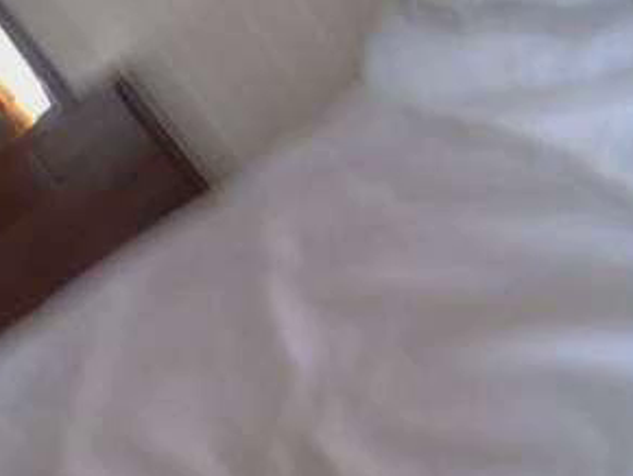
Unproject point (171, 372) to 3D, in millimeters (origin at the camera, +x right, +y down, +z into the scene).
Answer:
(-148, 137, 859)

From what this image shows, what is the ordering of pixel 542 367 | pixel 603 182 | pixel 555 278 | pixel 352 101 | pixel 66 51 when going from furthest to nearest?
pixel 66 51, pixel 352 101, pixel 603 182, pixel 555 278, pixel 542 367

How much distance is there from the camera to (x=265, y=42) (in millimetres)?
3440

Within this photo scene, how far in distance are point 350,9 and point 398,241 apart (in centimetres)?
284.2

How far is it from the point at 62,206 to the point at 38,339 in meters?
1.71

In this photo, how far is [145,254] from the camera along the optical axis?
55.41 inches

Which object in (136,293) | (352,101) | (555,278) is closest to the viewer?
(555,278)

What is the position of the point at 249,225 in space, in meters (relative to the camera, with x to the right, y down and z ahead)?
(-0.091, -0.014, 1.167)

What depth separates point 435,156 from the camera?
36.36 inches

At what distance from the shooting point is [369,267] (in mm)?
749

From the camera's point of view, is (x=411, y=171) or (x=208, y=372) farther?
(x=411, y=171)

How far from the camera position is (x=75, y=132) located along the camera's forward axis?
9.698 feet

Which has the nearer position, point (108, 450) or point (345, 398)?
point (345, 398)

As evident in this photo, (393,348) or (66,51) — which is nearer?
(393,348)

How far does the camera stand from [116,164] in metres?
3.00

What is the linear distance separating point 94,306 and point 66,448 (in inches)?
18.53

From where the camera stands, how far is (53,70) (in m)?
3.31

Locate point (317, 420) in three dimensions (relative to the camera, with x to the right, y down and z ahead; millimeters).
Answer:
(1, 129, 597)

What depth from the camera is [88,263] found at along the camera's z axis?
3.05m

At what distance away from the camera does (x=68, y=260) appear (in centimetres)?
304.6

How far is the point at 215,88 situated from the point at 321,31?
0.47 metres

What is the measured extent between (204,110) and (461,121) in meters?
2.58

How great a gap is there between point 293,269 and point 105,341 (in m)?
0.36
